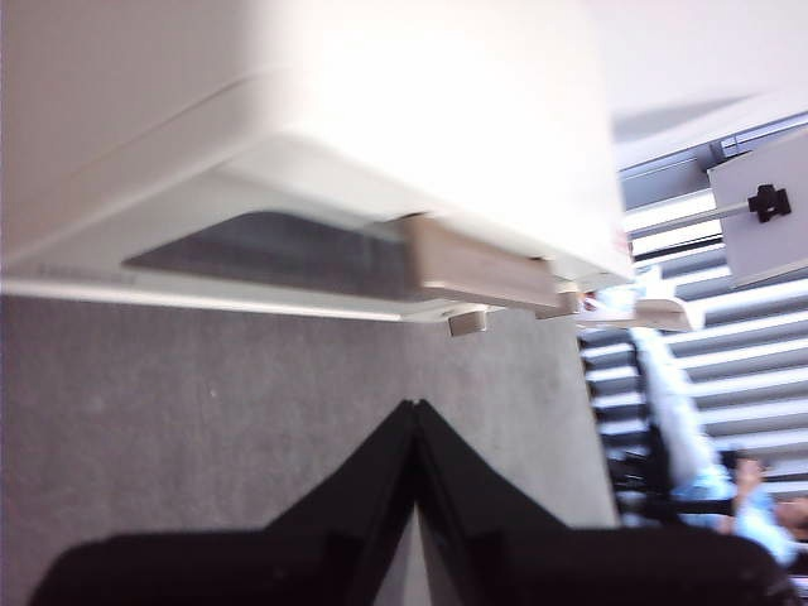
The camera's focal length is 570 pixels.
Q: Along the approach vector, what's the offset from the TCP to the oven at (380, 114)?
Options: 6.4 centimetres | 4.3 centimetres | 9.4 centimetres
A: 6.4 centimetres
Q: Where does the oven at (380, 114) sit, left or right, with respect to the gripper?
Options: left | right
A: left
